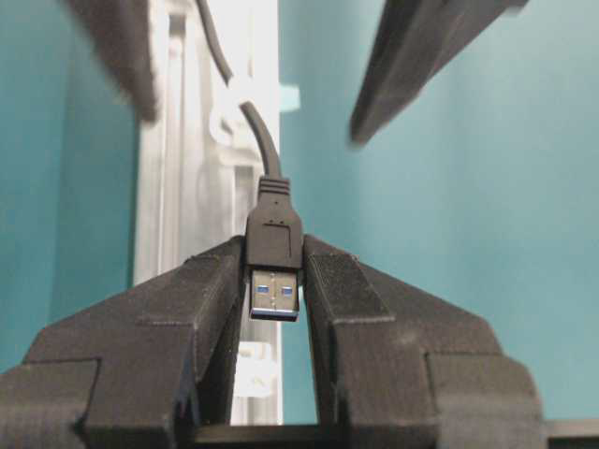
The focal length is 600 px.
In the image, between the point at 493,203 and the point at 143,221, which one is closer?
the point at 143,221

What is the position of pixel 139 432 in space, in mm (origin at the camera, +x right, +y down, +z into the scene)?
(-17, 25, 70)

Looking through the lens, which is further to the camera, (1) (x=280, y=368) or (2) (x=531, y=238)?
(2) (x=531, y=238)

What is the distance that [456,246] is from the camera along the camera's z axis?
27.0 cm

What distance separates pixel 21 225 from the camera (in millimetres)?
269

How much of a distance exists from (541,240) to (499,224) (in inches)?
0.80

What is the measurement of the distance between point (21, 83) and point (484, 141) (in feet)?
0.735

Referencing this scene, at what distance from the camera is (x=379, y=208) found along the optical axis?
0.900ft

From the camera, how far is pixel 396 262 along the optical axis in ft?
0.880

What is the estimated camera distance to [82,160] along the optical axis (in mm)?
278

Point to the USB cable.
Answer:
(273, 239)

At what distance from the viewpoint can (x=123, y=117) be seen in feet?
0.930

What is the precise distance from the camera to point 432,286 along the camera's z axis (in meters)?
0.265

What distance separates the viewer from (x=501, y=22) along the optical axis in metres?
0.299

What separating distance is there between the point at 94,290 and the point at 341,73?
15.4 centimetres

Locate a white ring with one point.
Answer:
[226,112]

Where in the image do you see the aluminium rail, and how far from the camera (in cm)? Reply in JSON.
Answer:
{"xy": [179, 187], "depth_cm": 25.3}

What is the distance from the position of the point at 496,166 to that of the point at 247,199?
0.392 feet

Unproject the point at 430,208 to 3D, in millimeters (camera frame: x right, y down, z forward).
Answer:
(66, -6, 275)

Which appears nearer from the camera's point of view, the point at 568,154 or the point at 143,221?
the point at 143,221
